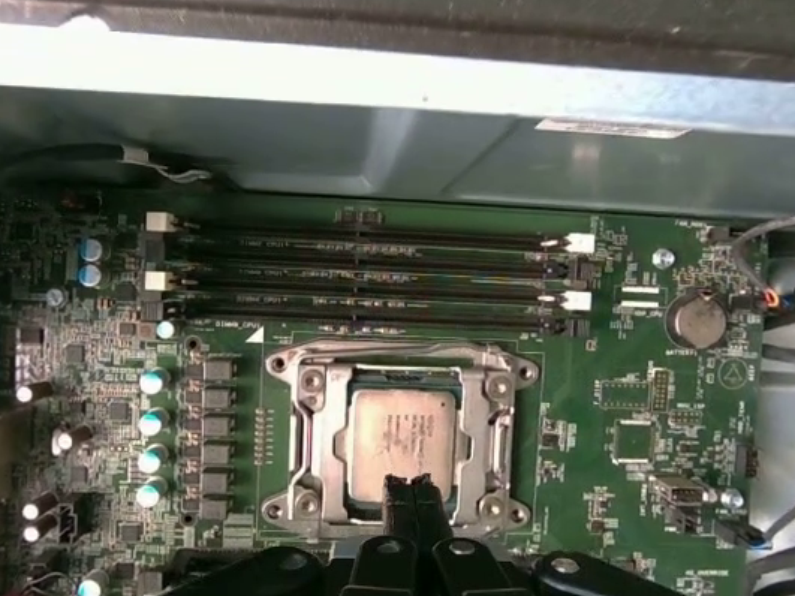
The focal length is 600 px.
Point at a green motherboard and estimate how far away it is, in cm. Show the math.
Pixel: (557, 363)
Edges: (32, 419), (756, 384)
Size in the image = √((756 - 32)² + (419 - 384)²) = 725 px
Actual size ≈ 28.4 cm
Depth = focal length · actual size / size in the image = 600 · 28.4 / 725 = 23.5 cm
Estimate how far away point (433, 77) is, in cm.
7.4
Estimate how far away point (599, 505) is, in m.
0.236
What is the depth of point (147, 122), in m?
0.151
